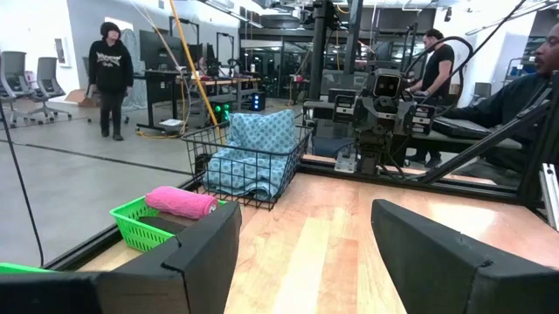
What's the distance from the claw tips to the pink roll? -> 360 millimetres
